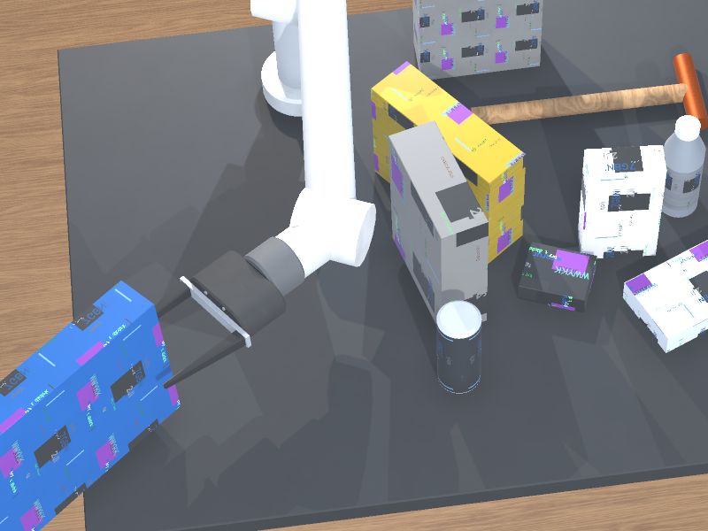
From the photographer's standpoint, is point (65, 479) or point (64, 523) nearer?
point (65, 479)

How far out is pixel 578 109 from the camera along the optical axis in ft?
9.425

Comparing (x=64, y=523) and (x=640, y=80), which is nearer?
(x=640, y=80)

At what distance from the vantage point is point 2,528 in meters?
2.481

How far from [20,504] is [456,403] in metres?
0.540

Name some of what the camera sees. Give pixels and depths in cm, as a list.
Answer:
- box (437, 220): 254.2 cm

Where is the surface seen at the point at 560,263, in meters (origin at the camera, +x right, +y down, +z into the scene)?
(0.257, -0.003, 2.725)

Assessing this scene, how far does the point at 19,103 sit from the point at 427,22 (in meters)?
1.404

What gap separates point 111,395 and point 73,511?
109.8cm

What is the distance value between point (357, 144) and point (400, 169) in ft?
0.897

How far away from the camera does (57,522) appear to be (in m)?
3.554

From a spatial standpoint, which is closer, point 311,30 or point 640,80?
point 311,30

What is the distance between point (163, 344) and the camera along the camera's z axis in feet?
8.330

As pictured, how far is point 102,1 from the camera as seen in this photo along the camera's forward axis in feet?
13.697

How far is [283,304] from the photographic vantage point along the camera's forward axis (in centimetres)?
258.6

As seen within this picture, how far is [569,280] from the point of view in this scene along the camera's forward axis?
8.890ft

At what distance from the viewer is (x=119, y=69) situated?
2.965 m

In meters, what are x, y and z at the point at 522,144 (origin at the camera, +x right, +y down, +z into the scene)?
(0.221, -0.158, 2.867)
